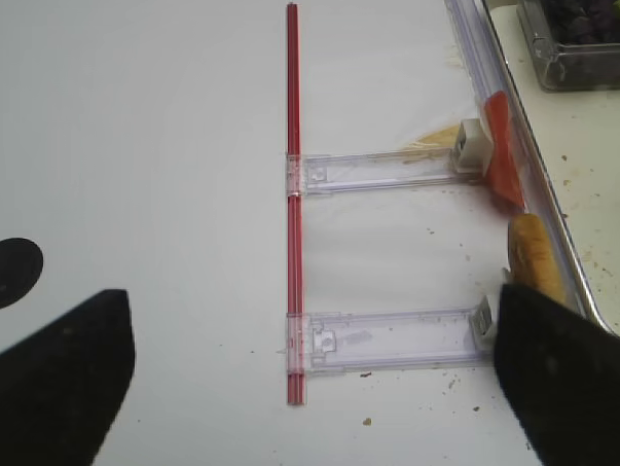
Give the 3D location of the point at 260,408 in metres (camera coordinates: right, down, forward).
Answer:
(-0.031, 0.109, 0.321)

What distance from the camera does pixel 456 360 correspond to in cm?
32.5

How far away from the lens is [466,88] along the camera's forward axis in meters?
0.441

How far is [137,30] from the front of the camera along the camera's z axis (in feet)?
1.714

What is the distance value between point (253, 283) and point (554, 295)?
195 mm

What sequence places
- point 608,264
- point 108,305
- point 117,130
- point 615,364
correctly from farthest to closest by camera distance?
point 117,130, point 608,264, point 108,305, point 615,364

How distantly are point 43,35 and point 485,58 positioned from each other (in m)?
0.454

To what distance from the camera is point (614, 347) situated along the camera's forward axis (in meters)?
0.088

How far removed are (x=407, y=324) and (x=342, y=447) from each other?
86mm

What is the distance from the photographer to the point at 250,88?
0.464 metres

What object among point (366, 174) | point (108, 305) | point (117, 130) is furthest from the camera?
point (117, 130)

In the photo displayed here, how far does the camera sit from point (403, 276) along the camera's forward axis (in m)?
0.356

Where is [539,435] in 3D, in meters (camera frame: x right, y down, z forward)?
(0.046, 0.040, 0.104)

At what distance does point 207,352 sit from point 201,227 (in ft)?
0.323

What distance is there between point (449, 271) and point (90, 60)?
0.406m

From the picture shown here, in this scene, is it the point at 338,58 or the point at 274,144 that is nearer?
the point at 274,144

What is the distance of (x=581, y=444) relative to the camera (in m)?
0.089

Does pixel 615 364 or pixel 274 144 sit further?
pixel 274 144

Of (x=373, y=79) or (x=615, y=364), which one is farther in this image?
(x=373, y=79)

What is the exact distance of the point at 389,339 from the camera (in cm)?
33.5

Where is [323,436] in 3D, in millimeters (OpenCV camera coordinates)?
(8, 121, 310)

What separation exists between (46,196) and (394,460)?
13.15 inches

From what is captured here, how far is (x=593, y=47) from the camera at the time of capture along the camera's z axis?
390mm
